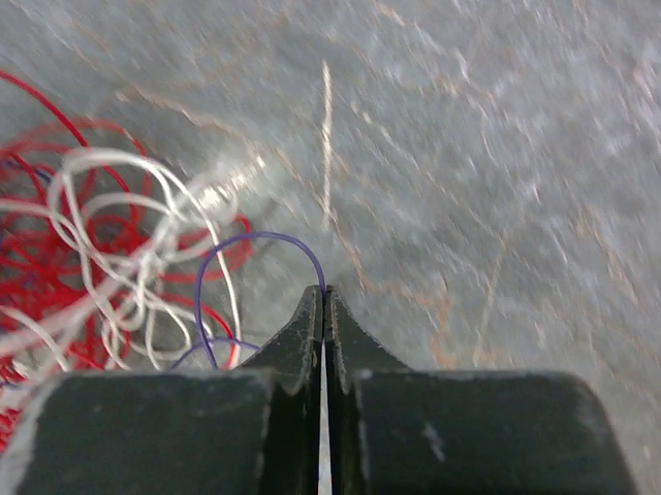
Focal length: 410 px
Prompt: What distance is pixel (466, 151) from the camera at? [inches] No need to be exact.
Response: 7 in.

Prompt: What distance is pixel (308, 48) from the camera at? [inches] No need to be exact.
Response: 7 in.

Prompt: What distance is pixel (202, 64) from the camera at? [inches] No need to be exact.
Response: 7 in.

Prompt: What distance is pixel (158, 20) from the camera at? [inches] No need to be exact.
Response: 6 in.

Prompt: What distance is pixel (490, 178) from the camera at? [inches] No need to be exact.
Response: 7 in.

Prompt: What distance is pixel (304, 105) from the camera at? [inches] No need to be exact.
Response: 7 in.

Prompt: Find the distance between pixel (403, 159) and the camera. [inches] No need to be exact.
Response: 7 in.

